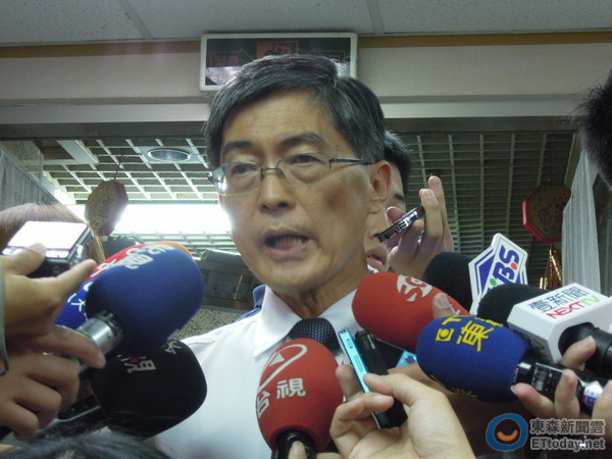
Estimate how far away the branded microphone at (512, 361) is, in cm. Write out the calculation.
Edge pixels: (417, 338), (597, 400)
Actual size across the line of sight ≈ 17.0 cm
Size in pixels = √((597 - 417)² + (400 - 338)²) = 190 px
Focal length ≈ 1500 px
Depth = focal length × actual size / size in pixels = 1500 × 17.0 / 190 = 134.2 cm
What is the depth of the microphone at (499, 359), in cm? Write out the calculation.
Edge pixels: (418, 338), (597, 398)
Actual size across the line of sight ≈ 17.0 cm
Size in pixels = √((597 - 418)² + (398 - 338)²) = 189 px
Depth = focal length × actual size / size in pixels = 1500 × 17.0 / 189 = 134.9 cm
